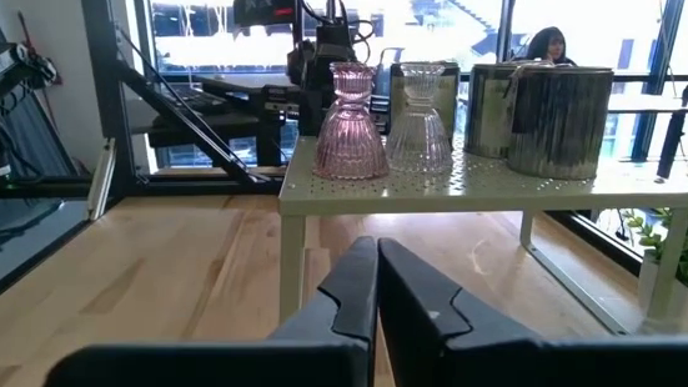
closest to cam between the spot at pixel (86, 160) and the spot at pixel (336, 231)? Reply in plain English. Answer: Out of the spot at pixel (86, 160) and the spot at pixel (336, 231), closest to the camera is the spot at pixel (336, 231).
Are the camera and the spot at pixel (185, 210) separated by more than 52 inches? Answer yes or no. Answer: No.
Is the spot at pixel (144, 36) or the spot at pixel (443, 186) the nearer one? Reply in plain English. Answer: Looking at the spot at pixel (144, 36) and the spot at pixel (443, 186), the camera sits closer to the spot at pixel (443, 186).
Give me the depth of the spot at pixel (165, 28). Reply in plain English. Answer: The z-distance from the camera to the spot at pixel (165, 28) is 123.7 inches.
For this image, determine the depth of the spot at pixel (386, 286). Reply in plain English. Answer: Looking through the camera, the spot at pixel (386, 286) is about 3.5 inches away.
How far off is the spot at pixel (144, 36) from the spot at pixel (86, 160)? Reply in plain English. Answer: The vector from the spot at pixel (86, 160) to the spot at pixel (144, 36) has a length of 54.0 inches.
